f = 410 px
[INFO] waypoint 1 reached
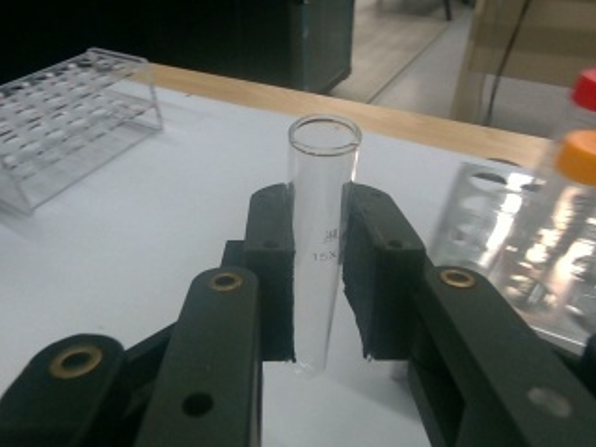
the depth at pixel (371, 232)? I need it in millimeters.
82 mm

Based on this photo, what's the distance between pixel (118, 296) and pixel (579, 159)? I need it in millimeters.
249 mm

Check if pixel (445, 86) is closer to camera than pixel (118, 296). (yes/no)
no

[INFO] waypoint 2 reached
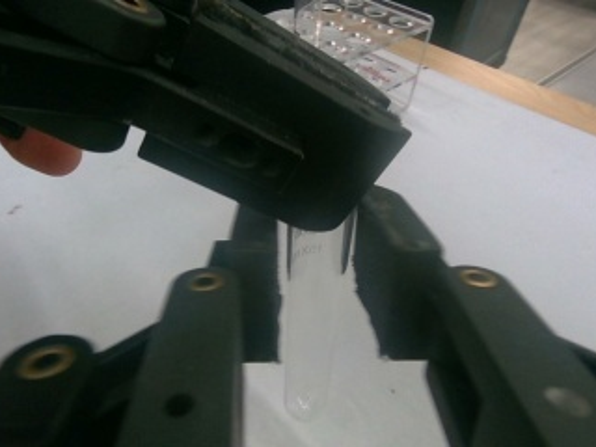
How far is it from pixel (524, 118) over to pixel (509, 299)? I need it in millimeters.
329 mm

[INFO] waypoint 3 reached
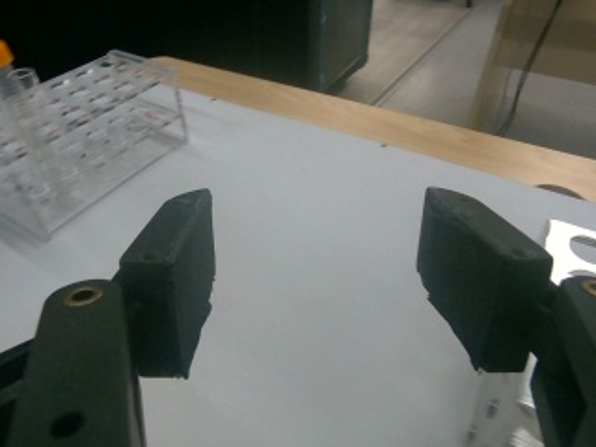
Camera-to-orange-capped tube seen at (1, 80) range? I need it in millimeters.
253 mm

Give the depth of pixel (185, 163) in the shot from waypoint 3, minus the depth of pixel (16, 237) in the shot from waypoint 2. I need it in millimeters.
138 mm

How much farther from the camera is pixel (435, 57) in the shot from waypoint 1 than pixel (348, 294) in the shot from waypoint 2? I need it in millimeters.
2229 mm

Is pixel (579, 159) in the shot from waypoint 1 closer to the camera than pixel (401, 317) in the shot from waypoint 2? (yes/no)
no

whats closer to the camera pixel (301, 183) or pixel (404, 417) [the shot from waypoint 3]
pixel (404, 417)

